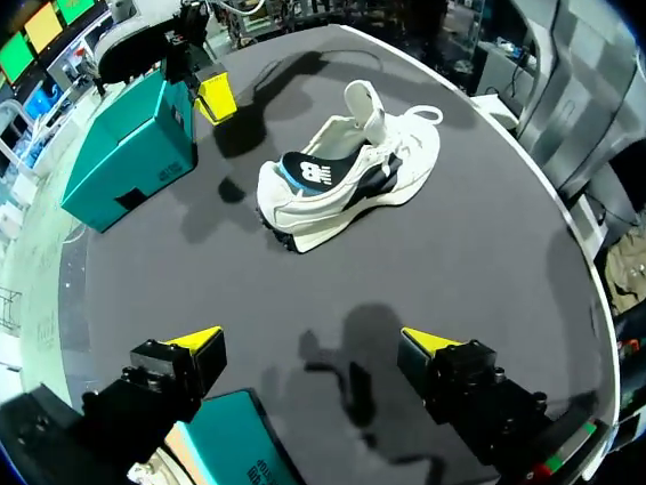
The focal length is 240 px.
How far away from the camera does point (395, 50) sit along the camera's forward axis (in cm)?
55.3

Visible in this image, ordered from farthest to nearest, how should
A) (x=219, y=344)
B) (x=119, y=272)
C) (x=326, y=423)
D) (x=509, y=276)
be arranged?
(x=119, y=272) → (x=509, y=276) → (x=326, y=423) → (x=219, y=344)

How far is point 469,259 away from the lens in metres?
0.288

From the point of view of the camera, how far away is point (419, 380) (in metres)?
0.080

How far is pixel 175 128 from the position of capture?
0.357 metres

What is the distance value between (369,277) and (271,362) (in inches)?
6.38

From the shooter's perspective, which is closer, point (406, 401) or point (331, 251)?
point (406, 401)

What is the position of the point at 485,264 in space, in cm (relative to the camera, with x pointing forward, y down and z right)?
(28.2, 3.0, 22.7)

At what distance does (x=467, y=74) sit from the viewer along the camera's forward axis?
1.420 m

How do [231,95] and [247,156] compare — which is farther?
[247,156]

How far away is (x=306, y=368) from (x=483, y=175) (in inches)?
15.98

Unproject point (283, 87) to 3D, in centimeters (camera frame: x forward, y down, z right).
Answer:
(48.8, -37.2, -9.4)

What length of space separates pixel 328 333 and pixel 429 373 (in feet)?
0.701

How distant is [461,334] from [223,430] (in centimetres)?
29.0

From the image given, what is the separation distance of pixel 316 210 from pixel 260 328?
162 millimetres

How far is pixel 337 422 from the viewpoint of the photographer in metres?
0.230

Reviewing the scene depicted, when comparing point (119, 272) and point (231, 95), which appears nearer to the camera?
point (231, 95)

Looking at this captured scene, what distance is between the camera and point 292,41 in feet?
2.091

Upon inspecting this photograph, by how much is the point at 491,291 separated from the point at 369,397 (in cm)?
21.2

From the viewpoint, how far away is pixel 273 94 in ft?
1.572

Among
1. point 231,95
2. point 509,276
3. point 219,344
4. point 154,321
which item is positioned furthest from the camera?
point 154,321

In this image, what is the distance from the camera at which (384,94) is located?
1.451 ft

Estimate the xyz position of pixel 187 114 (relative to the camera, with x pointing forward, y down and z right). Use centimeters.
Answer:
(46.0, -31.1, -32.8)
